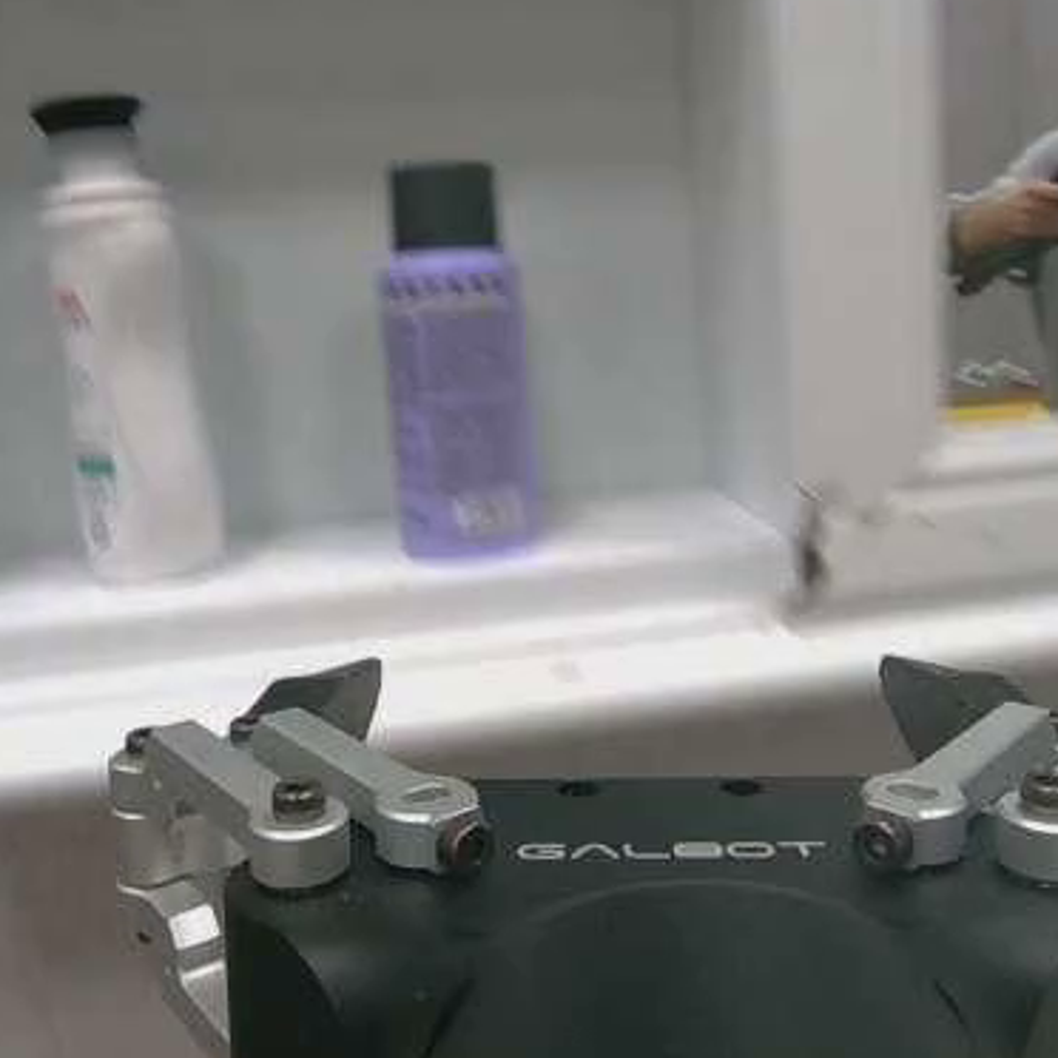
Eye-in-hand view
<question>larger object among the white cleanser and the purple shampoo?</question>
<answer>The white cleanser</answer>
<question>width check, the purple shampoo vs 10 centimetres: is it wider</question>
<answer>Nope</answer>
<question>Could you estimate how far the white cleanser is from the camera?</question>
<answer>32 centimetres</answer>
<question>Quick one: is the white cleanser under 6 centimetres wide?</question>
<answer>Yep</answer>
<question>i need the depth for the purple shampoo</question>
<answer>33 centimetres</answer>
